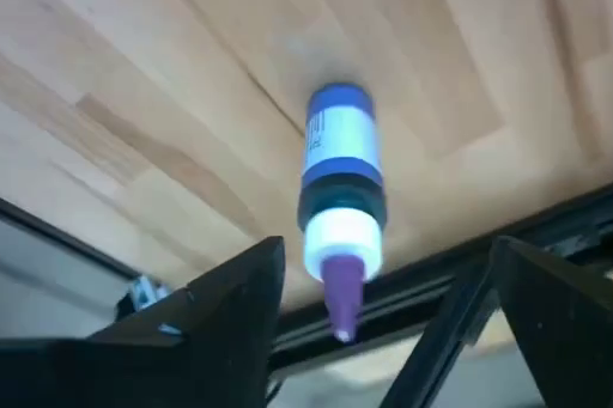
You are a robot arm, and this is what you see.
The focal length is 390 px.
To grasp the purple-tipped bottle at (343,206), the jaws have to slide left.
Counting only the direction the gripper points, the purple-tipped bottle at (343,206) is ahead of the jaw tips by 0.9 in.
